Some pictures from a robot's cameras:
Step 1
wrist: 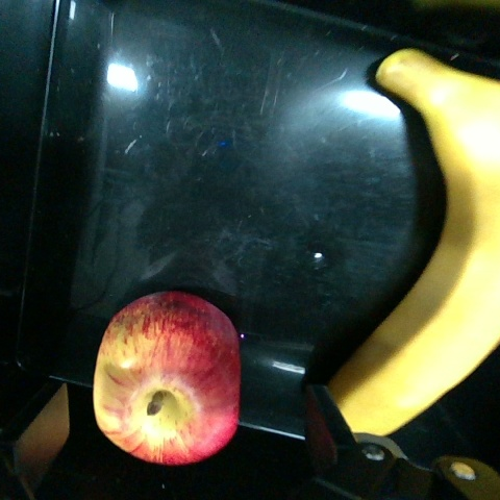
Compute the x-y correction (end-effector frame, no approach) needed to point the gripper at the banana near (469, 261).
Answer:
Roughly 121 mm to the right and 58 mm up.
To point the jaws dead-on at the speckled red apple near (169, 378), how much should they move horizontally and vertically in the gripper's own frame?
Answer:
Move the gripper 6 mm to the left and 13 mm up.
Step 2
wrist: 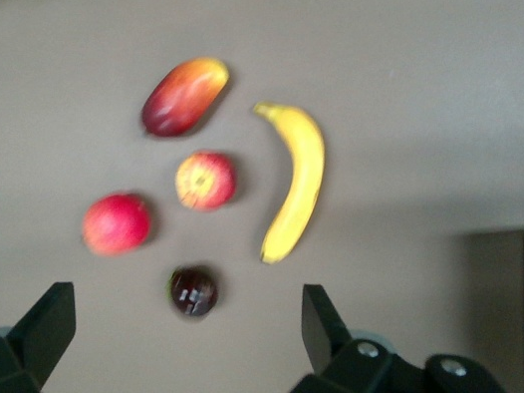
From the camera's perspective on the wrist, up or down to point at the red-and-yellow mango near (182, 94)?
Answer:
I'd say up.
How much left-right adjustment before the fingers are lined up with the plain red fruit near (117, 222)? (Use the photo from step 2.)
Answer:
102 mm to the left or so.
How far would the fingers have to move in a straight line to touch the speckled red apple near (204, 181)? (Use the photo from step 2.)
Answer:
About 268 mm from the speckled red apple near (204, 181).
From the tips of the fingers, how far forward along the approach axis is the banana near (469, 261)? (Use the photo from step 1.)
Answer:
Something like 13 mm.
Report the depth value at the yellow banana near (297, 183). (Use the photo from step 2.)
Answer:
It's roughly 440 mm from the lens.
